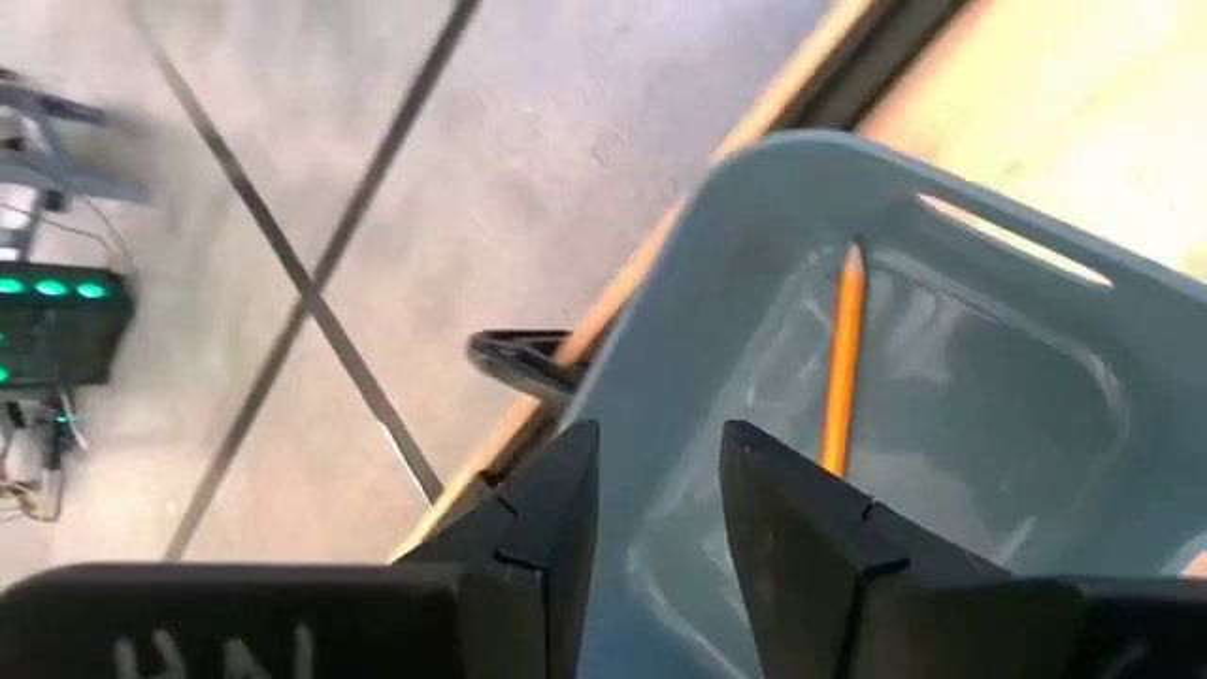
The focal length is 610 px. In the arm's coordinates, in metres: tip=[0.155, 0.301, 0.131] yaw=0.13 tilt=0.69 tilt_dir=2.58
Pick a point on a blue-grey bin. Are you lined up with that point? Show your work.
Blue-grey bin: at (1028, 436)
Where the gripper would land if it went straight down: (832, 420)
Gap right in the image ≈ 0.059 m
Gap up in the image ≈ -0.004 m
Image right, in the arm's axes = (cos(yaw), sin(yaw)) = (cos(0.13), sin(0.13)) = (0.992, 0.130)
Image up, in the arm's axes = (-sin(yaw), cos(yaw)) = (-0.130, 0.992)
Move = gap right × image right + gap up × image up = 0.059 × (0.992, 0.130) + (-0.004) × (-0.130, 0.992) = (0.059, 0.004) m
Goal = tip + move = (0.155, 0.301) + (0.059, 0.004) = (0.214, 0.305) m
Distance to move = √(0.059² + 0.004²) = 0.059 m
Lined up (within 0.02 m)? 0.059 ≥ 0.02, so no
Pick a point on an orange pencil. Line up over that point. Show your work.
Orange pencil: at (849, 319)
Where the gripper would land if it went straight down: (832, 420)
Gap right in the image ≈ 0.008 m
Gap up in the image ≈ 0.035 m
Image right, in the arm's axes = (cos(yaw), sin(yaw)) = (cos(0.13), sin(0.13)) = (0.992, 0.130)
Image up, in the arm's axes = (-sin(yaw), cos(yaw)) = (-0.130, 0.992)
Move = gap right × image right + gap up × image up = 0.008 × (0.992, 0.130) + 0.035 × (-0.130, 0.992) = (0.003, 0.036) m
Goal = tip + move = (0.155, 0.301) + (0.003, 0.036) = (0.158, 0.337) m
Distance to move = √(0.003² + 0.036²) = 0.036 m
Lined up before moving (within 0.02 m)? 0.036 ≥ 0.02, so no
